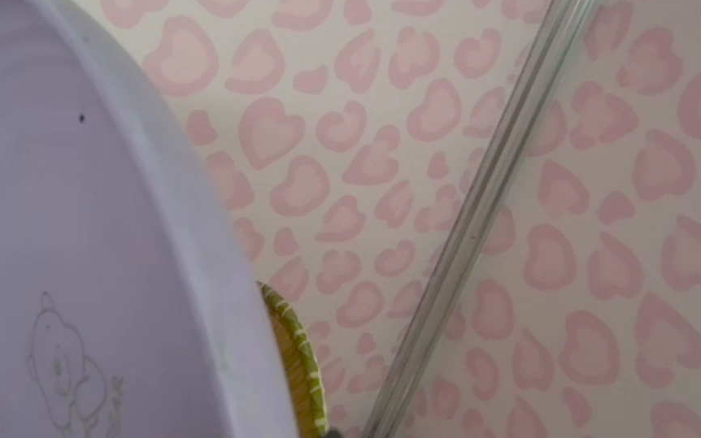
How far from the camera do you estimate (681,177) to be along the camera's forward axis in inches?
21.97

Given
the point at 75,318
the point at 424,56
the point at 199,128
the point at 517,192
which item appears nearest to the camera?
the point at 75,318

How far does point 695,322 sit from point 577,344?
12.2 centimetres

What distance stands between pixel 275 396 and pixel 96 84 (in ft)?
0.154

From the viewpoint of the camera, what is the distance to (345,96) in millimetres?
585

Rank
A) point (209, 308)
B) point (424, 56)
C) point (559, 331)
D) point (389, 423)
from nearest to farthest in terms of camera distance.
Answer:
point (209, 308) → point (424, 56) → point (559, 331) → point (389, 423)

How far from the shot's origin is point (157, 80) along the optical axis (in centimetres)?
48.8

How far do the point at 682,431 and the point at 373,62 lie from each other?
0.430 m

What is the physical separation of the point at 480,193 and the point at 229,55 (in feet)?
1.198

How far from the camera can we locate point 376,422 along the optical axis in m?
0.872

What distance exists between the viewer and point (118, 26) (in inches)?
17.72

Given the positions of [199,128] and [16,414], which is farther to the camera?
[199,128]

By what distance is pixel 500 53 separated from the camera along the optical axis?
640 mm

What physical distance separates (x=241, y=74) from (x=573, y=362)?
45.8 centimetres

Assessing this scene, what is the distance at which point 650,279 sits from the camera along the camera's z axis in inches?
22.87

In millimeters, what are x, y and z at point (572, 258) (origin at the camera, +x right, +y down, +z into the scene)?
(239, 37, 648)

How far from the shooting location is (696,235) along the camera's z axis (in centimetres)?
54.8

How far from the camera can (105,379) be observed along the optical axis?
0.134 metres

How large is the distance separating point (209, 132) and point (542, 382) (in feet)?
1.510

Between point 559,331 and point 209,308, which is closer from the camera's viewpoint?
point 209,308

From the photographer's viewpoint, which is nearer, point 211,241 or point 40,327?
point 211,241

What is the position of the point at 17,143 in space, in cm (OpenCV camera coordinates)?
(-9.0, -1.9, 13.5)

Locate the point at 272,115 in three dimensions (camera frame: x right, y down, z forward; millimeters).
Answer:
(-85, -102, 559)
